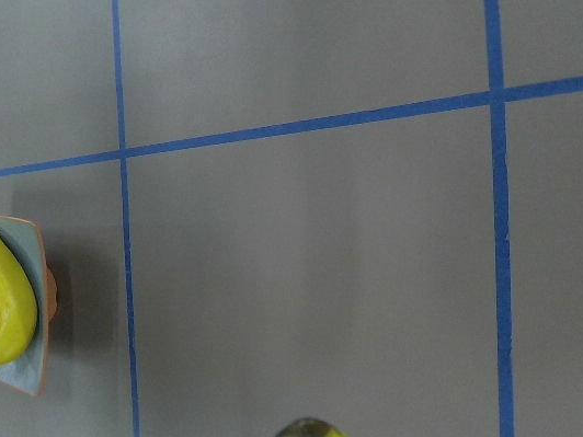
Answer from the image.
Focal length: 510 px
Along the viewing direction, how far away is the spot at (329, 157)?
Roughly 446 mm

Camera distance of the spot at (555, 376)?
Roughly 360 mm

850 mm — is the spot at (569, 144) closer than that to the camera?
Yes

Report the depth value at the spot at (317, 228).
Roughly 453 mm

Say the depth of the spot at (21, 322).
Roughly 582 mm

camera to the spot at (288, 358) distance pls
Roughly 473 mm

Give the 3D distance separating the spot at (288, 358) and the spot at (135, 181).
Roughly 266 mm

